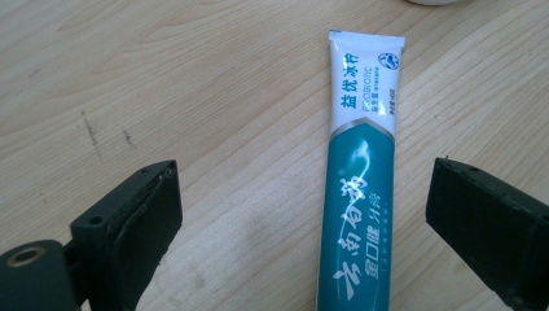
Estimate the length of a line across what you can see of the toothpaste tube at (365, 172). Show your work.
Actual span ≈ 3.2 cm
Edges: (327, 170), (392, 174)
Span in the image = √((392 - 327)² + (174 - 170)²) = 65 px
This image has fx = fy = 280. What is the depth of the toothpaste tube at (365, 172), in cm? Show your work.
Depth = focal length × actual span / span in the image = 280 × 3.2 / 65 = 13.8 cm
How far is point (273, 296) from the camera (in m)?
0.144
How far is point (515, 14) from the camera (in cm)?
17.5
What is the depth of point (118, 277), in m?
0.061
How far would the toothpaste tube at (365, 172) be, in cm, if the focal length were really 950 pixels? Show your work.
Depth = focal length × actual span / span in the image = 950 × 3.2 / 65 = 46.8 cm
